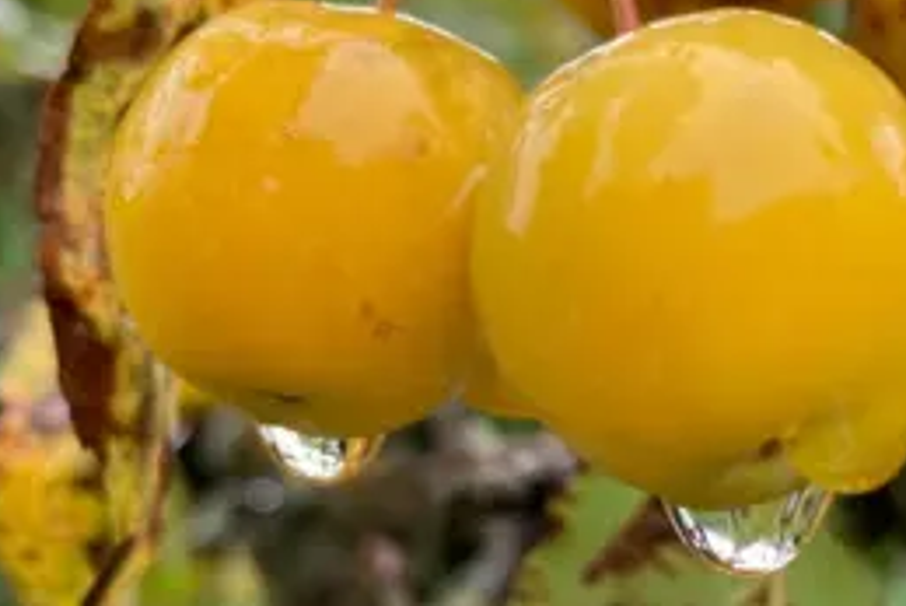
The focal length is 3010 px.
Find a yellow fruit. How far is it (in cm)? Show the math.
Pixel: (718, 260)
Edges: (624, 36), (827, 488)
Apparent size = sqrt((827 - 624)^2 + (488 - 36)^2) = 495 px
True size ≈ 2.3 cm
Depth = focal length * true size / apparent size = 3010 * 2.3 / 495 = 14.0 cm
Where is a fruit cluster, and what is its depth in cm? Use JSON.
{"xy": [617, 173], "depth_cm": 13.8}
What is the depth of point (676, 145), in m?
0.137
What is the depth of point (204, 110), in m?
0.150
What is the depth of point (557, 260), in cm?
13.8
